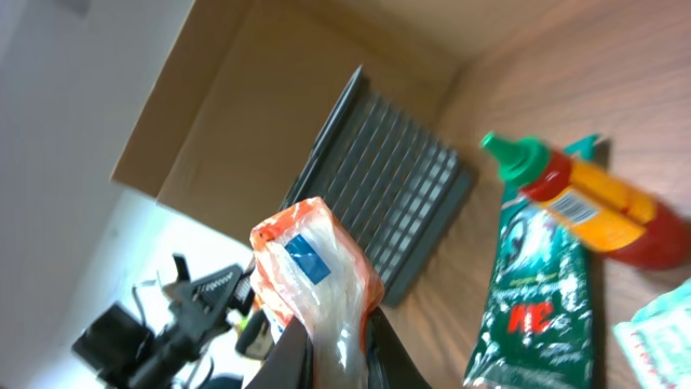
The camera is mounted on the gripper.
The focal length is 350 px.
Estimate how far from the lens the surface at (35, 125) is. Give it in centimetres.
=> 230.3 centimetres or so.
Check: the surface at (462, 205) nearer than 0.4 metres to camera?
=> Nope
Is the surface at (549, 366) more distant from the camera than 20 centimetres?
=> Yep
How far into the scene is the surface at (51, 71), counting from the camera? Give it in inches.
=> I'd estimate 89.8 inches.
